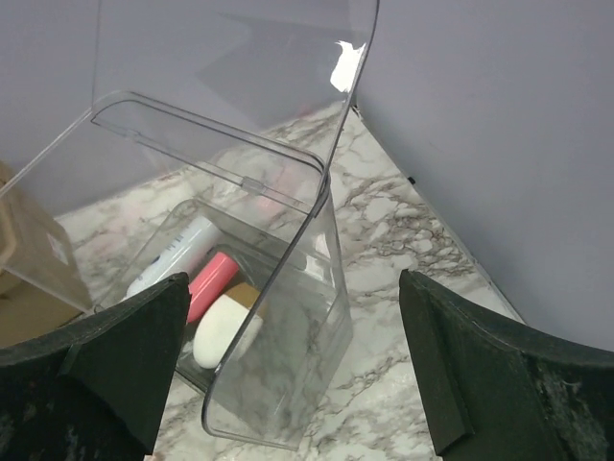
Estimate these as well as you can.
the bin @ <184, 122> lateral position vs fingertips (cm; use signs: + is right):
-9.7
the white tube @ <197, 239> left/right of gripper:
left
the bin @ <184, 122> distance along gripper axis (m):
0.190
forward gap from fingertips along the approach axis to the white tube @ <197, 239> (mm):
210
